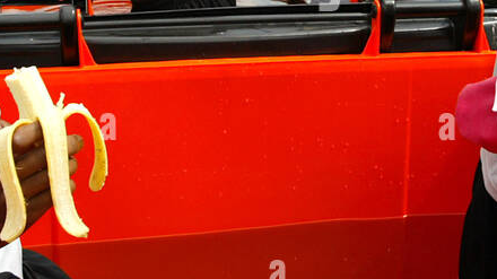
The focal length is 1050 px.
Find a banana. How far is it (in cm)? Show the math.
Location: (53, 153)
Opposite edges: (37, 69), (67, 232)
Apparent span = √((67 − 37)² + (232 − 69)²) = 166 px
Physical span ≈ 15.6 cm
Distance from the camera = focal length × physical span / apparent span = 1050 × 15.6 / 166 = 98.7 cm
